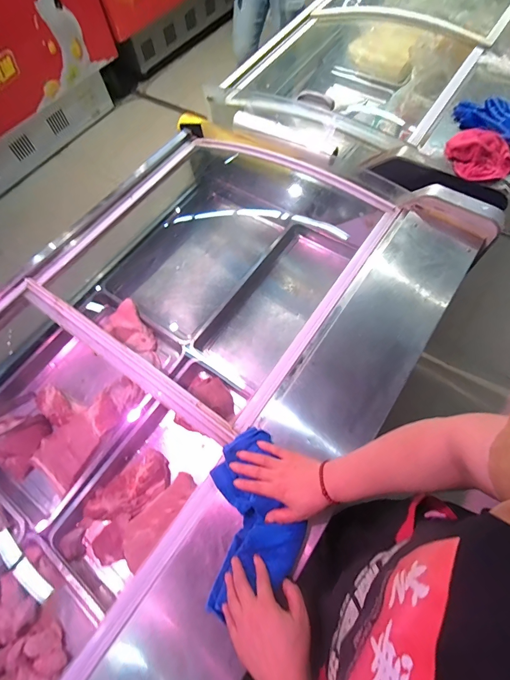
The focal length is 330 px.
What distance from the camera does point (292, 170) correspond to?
958mm

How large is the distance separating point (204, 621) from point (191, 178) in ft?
4.110

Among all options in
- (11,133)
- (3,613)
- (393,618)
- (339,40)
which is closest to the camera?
(393,618)

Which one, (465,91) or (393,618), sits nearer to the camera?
(393,618)

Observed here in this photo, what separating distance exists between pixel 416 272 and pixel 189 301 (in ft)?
2.163

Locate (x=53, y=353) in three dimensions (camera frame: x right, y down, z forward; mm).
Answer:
(-719, 48, 1166)

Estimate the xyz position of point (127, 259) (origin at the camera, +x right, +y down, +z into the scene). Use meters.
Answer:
(-0.442, -0.280, 1.137)

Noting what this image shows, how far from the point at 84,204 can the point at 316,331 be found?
2.304 m

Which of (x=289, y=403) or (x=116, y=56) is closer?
(x=289, y=403)

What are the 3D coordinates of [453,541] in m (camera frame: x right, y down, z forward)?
(0.143, 0.145, 0.236)

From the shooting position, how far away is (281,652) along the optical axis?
40.0 cm

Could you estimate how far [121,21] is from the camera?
1.969 m

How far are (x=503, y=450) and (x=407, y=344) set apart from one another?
0.445 meters

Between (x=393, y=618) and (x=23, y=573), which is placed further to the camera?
(x=23, y=573)

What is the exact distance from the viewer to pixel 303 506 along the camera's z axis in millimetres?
517

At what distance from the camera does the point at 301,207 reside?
3.490 ft

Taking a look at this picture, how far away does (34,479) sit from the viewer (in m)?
0.879

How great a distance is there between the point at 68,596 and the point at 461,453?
902 millimetres

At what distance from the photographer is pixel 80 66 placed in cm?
191.3

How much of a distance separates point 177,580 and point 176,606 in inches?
1.39

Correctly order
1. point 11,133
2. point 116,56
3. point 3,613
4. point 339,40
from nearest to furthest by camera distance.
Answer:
1. point 3,613
2. point 339,40
3. point 11,133
4. point 116,56

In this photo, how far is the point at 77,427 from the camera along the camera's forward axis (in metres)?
0.874

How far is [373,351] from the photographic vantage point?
70.1 centimetres
